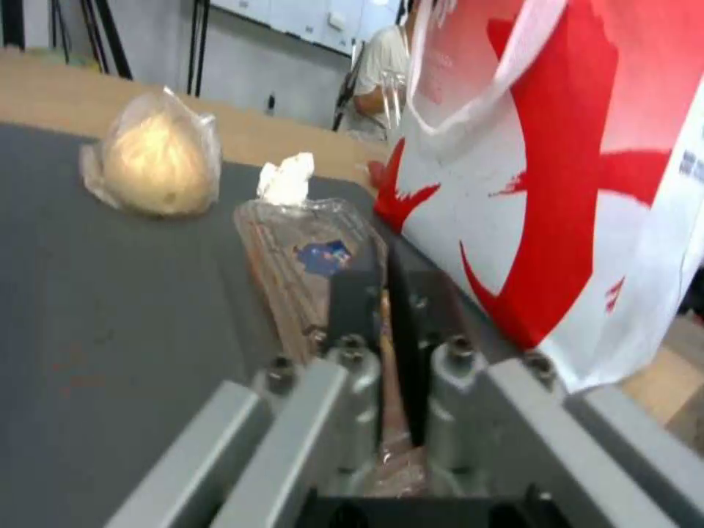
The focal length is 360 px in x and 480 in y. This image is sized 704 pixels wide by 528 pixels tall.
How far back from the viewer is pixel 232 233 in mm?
314

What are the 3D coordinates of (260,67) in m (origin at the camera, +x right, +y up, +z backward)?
(-0.711, 1.152, -2.773)

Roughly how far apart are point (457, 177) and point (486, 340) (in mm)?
114

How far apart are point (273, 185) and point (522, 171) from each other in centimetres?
21.5

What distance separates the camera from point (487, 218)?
31.0cm

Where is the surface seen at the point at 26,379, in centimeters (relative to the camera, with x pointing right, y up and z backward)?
(-14.8, -4.0, -16.0)

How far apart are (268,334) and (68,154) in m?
0.242

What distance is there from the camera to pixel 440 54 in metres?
0.325

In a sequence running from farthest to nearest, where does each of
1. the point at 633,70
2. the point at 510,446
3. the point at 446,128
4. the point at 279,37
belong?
the point at 279,37 → the point at 446,128 → the point at 633,70 → the point at 510,446

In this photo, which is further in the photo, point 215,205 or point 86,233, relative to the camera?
point 215,205

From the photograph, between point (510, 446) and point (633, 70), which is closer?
point (510, 446)

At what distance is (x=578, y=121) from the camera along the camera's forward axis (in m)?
0.243

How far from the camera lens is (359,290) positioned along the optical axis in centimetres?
12.0

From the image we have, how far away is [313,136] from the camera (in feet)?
2.191

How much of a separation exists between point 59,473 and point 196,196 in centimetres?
19.6

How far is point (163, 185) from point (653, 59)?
13.22 inches

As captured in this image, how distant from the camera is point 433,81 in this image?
1.098ft

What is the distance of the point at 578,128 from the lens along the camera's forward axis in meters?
0.243

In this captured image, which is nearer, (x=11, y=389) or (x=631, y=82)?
(x=11, y=389)

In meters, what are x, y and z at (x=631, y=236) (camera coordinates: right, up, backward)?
(0.190, 0.014, -0.240)

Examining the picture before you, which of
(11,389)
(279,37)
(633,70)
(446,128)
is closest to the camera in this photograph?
(11,389)

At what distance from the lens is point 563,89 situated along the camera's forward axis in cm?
24.5

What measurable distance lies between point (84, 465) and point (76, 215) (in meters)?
0.173
